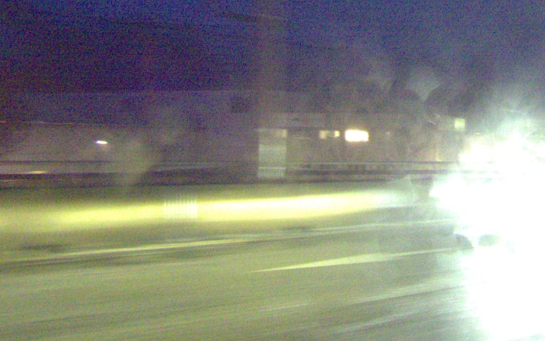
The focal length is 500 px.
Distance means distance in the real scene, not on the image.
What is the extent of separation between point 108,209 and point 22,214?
985 mm

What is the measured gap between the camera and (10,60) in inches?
1187

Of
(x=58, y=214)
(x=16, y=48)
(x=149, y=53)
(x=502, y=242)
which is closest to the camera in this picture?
(x=58, y=214)

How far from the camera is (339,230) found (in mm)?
8519

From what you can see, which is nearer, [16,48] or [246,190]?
[246,190]

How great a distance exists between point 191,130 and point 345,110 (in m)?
24.0

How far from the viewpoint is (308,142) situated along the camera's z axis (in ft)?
207

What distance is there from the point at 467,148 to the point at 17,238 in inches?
2324

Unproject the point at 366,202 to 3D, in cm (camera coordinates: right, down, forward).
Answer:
(171, 57, 896)

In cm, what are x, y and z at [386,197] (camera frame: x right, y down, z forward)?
(212, 49, 911)

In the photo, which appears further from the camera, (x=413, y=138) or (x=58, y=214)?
(x=413, y=138)

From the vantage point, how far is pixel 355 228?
871 centimetres

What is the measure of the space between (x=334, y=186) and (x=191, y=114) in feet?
229

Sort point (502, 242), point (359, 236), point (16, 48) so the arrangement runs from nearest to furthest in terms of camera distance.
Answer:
point (502, 242) < point (359, 236) < point (16, 48)

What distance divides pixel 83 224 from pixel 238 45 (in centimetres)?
356

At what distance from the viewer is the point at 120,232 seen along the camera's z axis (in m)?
7.43

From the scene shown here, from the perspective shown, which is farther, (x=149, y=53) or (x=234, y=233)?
(x=149, y=53)

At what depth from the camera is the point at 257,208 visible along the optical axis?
8.18 m

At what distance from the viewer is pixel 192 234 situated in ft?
25.2

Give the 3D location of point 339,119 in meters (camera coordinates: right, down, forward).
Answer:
(8.09, -5.94, 60.09)

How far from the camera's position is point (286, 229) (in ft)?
27.0

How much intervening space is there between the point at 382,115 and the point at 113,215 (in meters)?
51.5

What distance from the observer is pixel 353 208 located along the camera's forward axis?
28.9 feet
